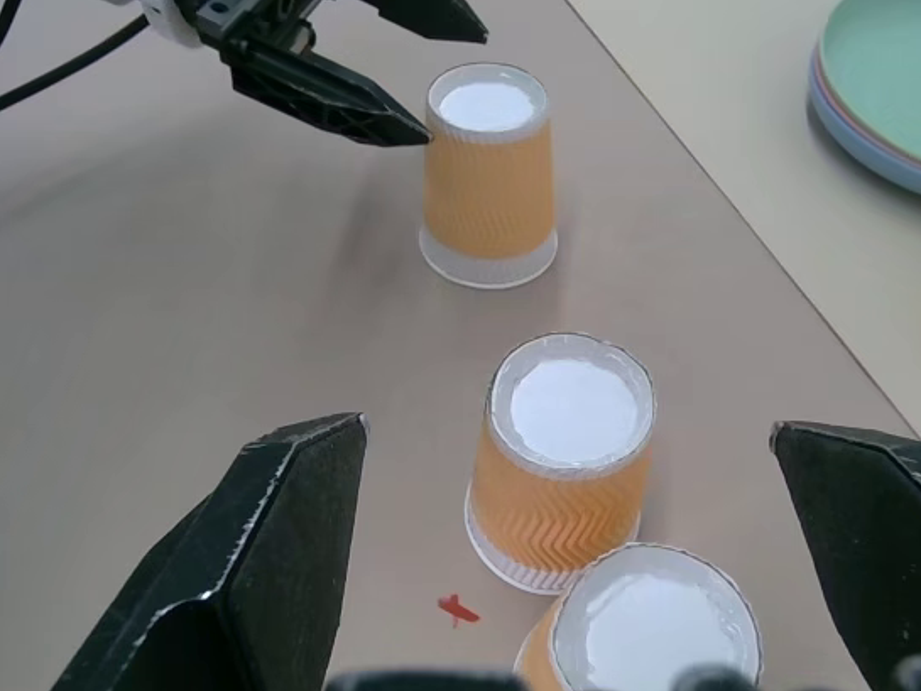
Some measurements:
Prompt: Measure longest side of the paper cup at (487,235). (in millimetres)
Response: 105 mm

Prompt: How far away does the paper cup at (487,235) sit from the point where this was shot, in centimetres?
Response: 31.6 cm

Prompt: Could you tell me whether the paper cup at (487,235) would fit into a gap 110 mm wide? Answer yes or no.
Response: yes

